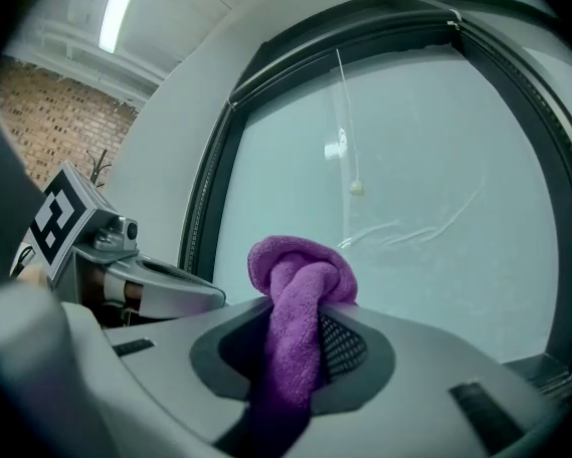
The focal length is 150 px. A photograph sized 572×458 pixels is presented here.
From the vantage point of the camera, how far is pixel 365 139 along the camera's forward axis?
0.793 feet

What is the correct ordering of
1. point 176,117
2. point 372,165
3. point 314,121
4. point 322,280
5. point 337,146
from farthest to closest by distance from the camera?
point 176,117, point 314,121, point 337,146, point 372,165, point 322,280

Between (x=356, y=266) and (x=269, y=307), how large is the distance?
17.4 cm

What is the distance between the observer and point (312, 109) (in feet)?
1.112

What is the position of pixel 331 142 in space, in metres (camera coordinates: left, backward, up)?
(-0.096, -0.287, 0.186)

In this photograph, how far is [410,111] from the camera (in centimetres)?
18.9

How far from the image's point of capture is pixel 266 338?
86mm

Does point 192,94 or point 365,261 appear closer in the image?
point 365,261

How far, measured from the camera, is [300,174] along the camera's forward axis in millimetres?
322

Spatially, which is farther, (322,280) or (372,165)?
(372,165)

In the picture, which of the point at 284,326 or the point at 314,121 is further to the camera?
the point at 314,121

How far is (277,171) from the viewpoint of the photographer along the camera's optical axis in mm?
367

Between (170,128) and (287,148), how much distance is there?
46.7cm

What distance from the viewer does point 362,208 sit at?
22.9 centimetres

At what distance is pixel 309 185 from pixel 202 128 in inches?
21.43

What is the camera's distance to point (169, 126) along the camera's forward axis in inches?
16.42

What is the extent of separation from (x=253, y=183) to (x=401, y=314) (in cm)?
43.9

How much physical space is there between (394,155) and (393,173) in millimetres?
36

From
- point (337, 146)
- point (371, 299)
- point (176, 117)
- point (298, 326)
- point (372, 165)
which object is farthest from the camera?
point (176, 117)

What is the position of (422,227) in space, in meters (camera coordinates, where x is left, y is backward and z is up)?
(-0.193, -0.169, 0.000)

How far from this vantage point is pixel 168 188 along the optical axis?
1.434ft

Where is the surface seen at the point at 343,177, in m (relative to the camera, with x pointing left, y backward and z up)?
(-0.105, -0.259, 0.095)

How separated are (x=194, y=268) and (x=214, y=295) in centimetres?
36.2
